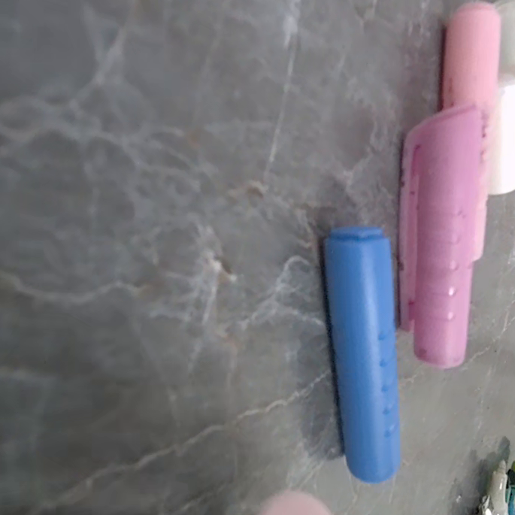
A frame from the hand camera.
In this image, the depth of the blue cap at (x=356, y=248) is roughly 3.6 in.
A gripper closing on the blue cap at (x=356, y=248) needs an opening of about 0.5 in.
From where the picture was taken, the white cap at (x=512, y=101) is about 5.4 in away.
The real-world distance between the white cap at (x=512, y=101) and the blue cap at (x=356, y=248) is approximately 3.0 in.
